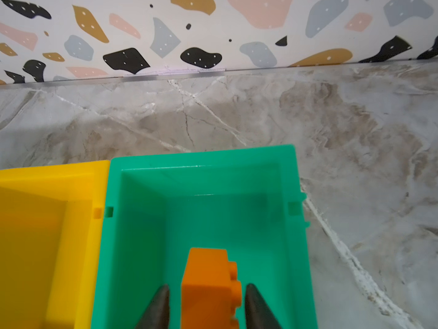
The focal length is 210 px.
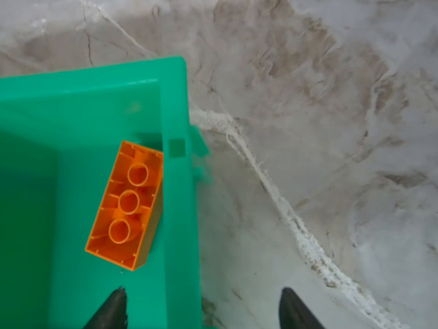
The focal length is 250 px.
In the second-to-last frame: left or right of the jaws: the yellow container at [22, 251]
Left, I think.
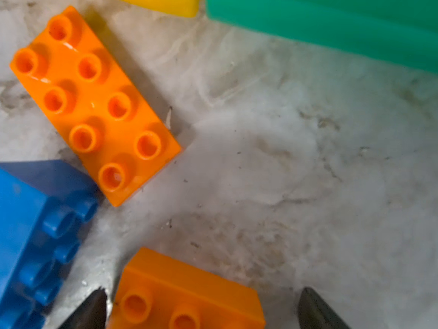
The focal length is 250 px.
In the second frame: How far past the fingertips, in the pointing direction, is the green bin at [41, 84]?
4.6 centimeters along the approach axis.
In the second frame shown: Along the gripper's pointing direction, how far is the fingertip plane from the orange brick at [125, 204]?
5.8 centimeters or so.
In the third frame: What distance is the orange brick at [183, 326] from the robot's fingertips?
About 1.8 centimeters from the orange brick at [183, 326].
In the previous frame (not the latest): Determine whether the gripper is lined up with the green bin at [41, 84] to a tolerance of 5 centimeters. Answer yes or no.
no
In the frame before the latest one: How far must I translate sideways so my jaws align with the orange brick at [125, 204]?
4.6 centimeters to the left or so.
